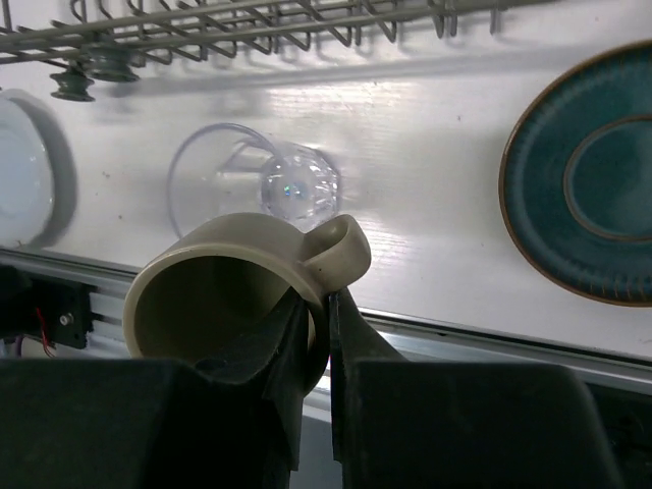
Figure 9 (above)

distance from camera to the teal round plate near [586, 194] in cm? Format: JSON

{"result_cm": 23.1}

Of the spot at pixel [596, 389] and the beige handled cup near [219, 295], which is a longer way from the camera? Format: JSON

{"result": "spot at pixel [596, 389]"}

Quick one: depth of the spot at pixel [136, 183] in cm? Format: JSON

{"result_cm": 35.6}

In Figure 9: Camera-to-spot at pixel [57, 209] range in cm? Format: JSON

{"result_cm": 39.6}

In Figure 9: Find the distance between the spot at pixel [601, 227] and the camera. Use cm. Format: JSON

{"result_cm": 23.1}

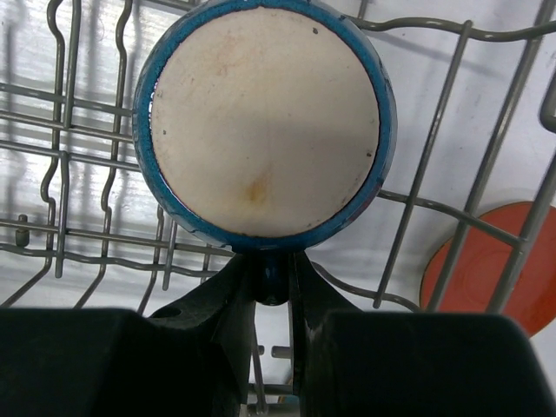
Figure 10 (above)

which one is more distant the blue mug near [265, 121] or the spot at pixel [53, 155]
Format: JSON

{"result": "spot at pixel [53, 155]"}

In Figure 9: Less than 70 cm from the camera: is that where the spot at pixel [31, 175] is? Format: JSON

{"result": true}

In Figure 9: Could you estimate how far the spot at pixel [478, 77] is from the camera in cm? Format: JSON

{"result_cm": 24.3}

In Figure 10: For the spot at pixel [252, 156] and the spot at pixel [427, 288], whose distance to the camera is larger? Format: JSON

{"result": "spot at pixel [427, 288]"}

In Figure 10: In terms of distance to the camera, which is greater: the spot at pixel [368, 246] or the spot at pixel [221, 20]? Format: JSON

{"result": "spot at pixel [368, 246]"}

